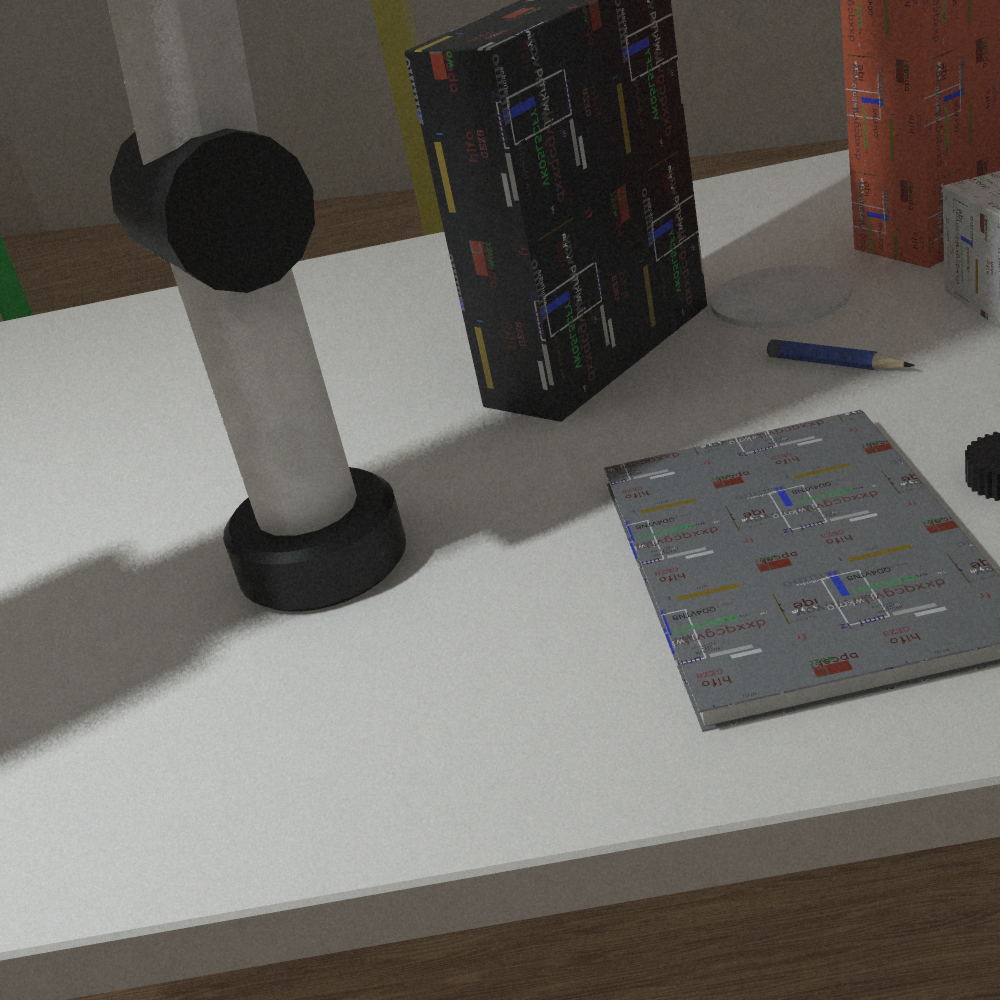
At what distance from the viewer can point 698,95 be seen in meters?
3.35

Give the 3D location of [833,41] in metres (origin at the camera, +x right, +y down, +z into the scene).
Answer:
(0.817, -1.124, 3.209)

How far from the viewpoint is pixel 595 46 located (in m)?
0.72

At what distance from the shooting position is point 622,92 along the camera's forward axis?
0.74m

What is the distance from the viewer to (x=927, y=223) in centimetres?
82.9

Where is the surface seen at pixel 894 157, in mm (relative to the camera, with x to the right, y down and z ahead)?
(250, -217, 829)

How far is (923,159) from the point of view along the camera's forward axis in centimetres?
81.0

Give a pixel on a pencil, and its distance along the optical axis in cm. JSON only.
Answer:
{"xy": [832, 355], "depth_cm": 75.0}

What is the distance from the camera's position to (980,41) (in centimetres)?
79.9

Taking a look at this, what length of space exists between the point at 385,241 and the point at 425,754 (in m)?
2.91

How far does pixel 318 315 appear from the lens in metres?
0.98

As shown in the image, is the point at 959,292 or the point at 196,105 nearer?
the point at 196,105

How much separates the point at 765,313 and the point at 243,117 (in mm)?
391

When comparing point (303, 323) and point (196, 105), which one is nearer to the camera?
point (196, 105)

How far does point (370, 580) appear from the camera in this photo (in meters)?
0.64

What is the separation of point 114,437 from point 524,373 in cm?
29.0

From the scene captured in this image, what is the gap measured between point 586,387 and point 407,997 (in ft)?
2.58

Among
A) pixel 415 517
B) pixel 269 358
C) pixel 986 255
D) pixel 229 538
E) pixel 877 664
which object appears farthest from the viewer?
pixel 986 255
